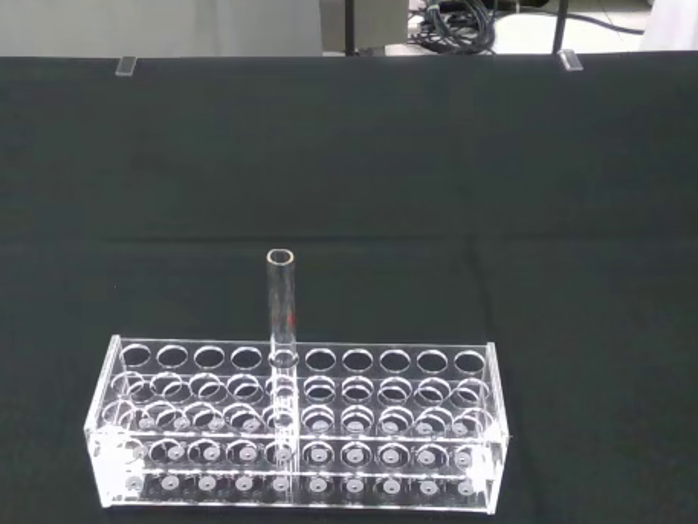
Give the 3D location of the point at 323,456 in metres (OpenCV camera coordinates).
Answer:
(-0.016, 0.120, 0.575)

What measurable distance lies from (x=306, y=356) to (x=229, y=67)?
1.763 feet

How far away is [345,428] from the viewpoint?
1.882ft

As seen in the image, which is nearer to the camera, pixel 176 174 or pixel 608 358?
pixel 608 358

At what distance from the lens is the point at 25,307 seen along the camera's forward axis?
73.6 centimetres

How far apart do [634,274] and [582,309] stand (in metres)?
0.067

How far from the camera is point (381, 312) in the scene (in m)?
0.736

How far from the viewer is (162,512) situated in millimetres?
588

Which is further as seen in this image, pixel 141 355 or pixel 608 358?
pixel 608 358

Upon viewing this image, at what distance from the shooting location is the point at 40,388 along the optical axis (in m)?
0.668

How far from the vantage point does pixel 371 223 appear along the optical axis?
2.712 ft

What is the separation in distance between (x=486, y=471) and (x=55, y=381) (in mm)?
316

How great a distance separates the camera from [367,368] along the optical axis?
23.55 inches

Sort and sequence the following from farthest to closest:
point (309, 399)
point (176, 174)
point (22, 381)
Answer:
point (176, 174) > point (22, 381) > point (309, 399)

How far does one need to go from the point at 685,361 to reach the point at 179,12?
139.8 cm

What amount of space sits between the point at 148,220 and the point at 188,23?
1.128m

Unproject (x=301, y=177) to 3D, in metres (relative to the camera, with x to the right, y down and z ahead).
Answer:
(-0.045, -0.080, 0.880)

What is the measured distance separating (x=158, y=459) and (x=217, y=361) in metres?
0.073

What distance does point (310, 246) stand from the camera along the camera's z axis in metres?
0.800

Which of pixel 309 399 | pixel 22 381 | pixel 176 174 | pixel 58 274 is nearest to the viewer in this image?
pixel 309 399

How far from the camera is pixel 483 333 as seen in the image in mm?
718

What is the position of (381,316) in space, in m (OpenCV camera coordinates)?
(0.025, 0.043, 0.732)

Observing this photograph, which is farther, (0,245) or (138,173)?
(138,173)
